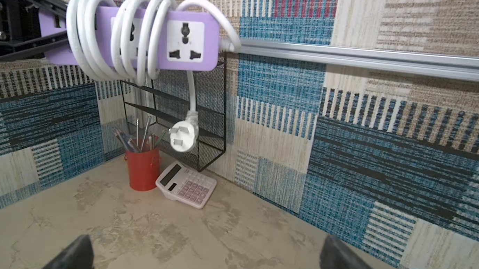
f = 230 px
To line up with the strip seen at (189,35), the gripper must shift left.
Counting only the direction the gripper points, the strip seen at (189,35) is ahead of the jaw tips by 163 mm.
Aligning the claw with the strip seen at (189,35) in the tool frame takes 19 mm left and 55 mm up.
